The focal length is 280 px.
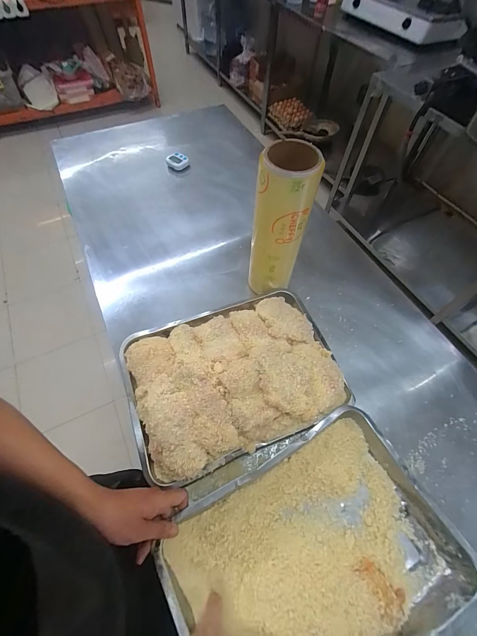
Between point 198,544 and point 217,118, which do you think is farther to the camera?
point 217,118

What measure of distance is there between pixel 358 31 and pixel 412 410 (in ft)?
7.232

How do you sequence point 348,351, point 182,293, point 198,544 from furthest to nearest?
point 182,293 > point 348,351 > point 198,544

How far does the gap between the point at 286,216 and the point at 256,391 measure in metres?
0.291

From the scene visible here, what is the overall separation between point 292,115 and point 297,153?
2.361 m

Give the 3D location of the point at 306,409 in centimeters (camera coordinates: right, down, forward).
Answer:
(10.9, 14.7, 44.7)

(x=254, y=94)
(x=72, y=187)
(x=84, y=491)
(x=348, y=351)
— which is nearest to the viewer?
(x=84, y=491)

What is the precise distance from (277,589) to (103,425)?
3.863 feet

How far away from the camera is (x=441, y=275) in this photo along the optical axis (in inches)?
58.94

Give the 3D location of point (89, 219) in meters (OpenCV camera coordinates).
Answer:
(-0.419, -0.277, 0.788)

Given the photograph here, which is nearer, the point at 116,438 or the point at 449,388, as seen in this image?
the point at 449,388

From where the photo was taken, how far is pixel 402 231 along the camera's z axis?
2.065 m

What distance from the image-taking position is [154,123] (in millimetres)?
1032

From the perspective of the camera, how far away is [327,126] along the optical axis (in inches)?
92.04

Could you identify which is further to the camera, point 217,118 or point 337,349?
point 217,118

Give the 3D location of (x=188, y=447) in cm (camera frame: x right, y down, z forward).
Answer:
(-7.6, 19.7, 42.5)

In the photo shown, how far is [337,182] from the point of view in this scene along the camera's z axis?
1.921m

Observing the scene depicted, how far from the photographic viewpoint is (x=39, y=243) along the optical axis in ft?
7.004

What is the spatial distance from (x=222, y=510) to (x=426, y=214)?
2.305m

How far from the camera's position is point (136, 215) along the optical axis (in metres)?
0.820

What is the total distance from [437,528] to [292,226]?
0.514 meters

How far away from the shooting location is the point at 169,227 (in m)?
0.800

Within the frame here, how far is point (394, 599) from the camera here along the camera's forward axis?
0.379 m
